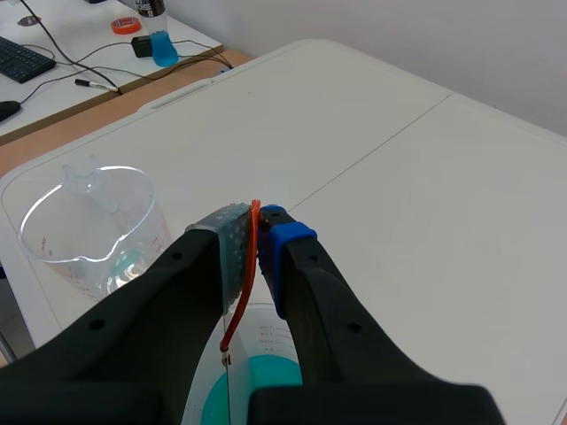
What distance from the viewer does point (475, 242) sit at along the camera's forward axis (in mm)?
331

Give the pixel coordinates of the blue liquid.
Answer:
(271, 370)

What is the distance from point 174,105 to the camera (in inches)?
18.80

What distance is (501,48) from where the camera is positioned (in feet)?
1.687

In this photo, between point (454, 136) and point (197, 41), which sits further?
point (197, 41)

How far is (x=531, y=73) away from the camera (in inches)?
19.85

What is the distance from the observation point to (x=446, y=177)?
38.5 cm

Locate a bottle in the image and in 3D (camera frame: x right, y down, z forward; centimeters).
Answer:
[159,36], at (-35.1, -47.1, 92.9)

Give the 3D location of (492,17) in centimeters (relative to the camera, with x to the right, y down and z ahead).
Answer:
(29.8, -28.3, 50.1)

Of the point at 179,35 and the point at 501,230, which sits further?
the point at 179,35

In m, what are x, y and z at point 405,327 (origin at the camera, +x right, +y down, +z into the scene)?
(0.095, 0.095, 0.281)

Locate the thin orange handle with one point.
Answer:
(247, 274)

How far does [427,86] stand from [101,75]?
82.9 cm

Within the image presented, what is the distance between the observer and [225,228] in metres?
0.105

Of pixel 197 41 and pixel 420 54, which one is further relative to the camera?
pixel 197 41

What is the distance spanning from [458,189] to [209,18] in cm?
97.1

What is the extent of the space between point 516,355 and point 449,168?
0.675ft

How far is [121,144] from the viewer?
0.426m

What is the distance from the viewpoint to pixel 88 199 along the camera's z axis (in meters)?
0.285

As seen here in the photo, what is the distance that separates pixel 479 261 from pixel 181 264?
0.310m
